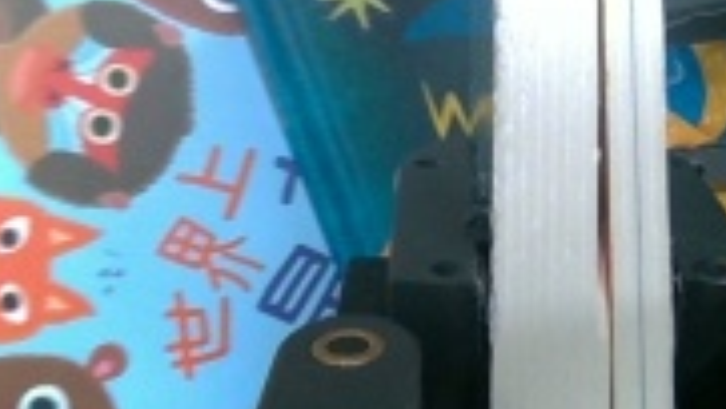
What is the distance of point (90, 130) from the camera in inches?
7.59

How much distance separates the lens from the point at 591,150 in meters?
0.081

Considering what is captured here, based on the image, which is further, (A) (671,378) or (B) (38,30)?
(B) (38,30)

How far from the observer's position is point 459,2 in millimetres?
208

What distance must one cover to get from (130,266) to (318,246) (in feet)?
0.135

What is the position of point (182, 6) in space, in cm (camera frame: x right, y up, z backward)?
(-4.0, 4.4, -19.9)

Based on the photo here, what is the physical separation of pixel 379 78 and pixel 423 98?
0.011 m

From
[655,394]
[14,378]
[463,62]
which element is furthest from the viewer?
[463,62]

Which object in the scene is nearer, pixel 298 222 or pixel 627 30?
pixel 627 30

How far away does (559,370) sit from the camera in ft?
0.252

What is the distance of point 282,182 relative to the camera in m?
0.203

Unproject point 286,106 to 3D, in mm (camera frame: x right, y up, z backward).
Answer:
(-16, 22, -196)

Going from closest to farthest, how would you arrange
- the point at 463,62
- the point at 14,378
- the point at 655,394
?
1. the point at 655,394
2. the point at 14,378
3. the point at 463,62

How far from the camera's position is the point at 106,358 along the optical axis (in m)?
0.191

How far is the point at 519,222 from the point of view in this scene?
80mm

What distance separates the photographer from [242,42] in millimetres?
202

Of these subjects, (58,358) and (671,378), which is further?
(58,358)

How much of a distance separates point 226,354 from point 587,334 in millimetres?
131

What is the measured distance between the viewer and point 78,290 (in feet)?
0.623

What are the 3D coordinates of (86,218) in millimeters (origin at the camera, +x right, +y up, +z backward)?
(-58, -3, -191)

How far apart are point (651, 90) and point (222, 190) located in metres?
0.130

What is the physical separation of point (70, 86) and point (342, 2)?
6.2cm

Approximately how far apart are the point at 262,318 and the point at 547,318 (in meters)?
0.128
